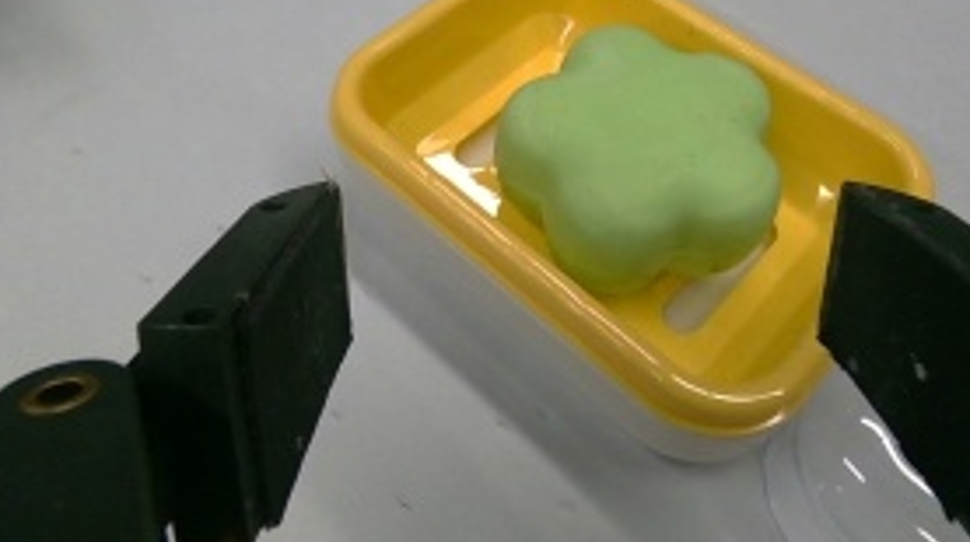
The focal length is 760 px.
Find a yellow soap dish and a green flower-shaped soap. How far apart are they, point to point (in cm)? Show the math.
Yellow soap dish: at (705, 347), depth: about 17.6 cm
Green flower-shaped soap: at (639, 166), depth: about 16.0 cm
Gap across the image: about 4.5 cm
Depth gap = 17.6 - 16.0 = 1.6 cm
Straight-line distance = sqrt(gap across the image^2 + depth gap^2) = sqrt(4.5^2 + 1.6^2) = 4.8 cm
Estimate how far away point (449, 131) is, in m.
0.208
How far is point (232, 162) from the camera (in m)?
0.214
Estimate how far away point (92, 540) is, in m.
0.050
